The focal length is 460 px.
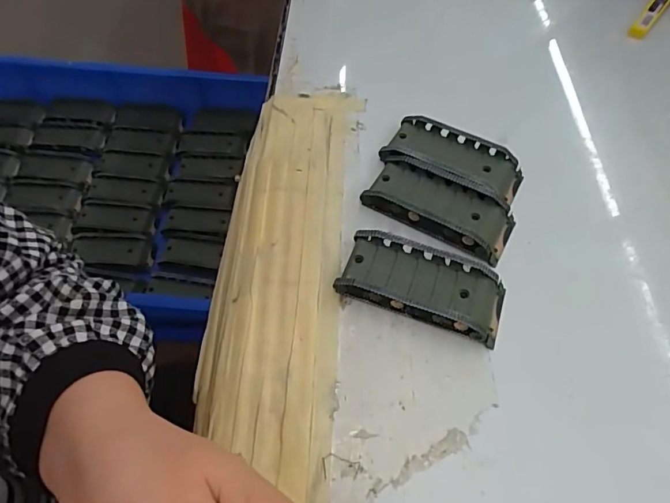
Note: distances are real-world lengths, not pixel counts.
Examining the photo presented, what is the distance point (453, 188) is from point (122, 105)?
55.8 centimetres

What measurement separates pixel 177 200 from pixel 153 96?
181 mm

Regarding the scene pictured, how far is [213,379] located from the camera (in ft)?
0.83

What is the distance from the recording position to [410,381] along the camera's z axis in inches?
10.13

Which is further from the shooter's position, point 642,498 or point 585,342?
point 585,342

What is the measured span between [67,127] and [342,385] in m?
0.61

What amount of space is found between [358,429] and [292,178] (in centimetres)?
16.8

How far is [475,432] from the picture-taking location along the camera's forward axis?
9.60 inches

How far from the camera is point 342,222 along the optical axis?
12.32 inches

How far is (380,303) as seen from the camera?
0.28 m

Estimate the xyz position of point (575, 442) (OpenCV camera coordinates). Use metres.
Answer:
(0.127, 0.100, 0.244)

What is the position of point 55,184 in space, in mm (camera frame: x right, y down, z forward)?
(-363, -87, 600)

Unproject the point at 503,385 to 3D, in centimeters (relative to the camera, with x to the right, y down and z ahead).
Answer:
(9.4, 7.5, 25.8)

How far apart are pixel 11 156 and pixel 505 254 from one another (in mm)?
648

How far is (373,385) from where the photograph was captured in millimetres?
255

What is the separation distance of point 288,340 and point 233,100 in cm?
50.9

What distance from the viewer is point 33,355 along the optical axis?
0.717 ft

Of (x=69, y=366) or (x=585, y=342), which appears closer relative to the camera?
(x=69, y=366)

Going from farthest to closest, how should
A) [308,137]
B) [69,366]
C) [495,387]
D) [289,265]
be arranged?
[308,137], [289,265], [495,387], [69,366]

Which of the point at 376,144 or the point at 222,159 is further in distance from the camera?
the point at 222,159

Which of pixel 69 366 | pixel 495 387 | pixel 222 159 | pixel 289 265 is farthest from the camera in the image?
pixel 222 159

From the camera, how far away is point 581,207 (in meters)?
0.32

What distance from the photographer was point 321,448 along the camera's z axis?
23.5 cm
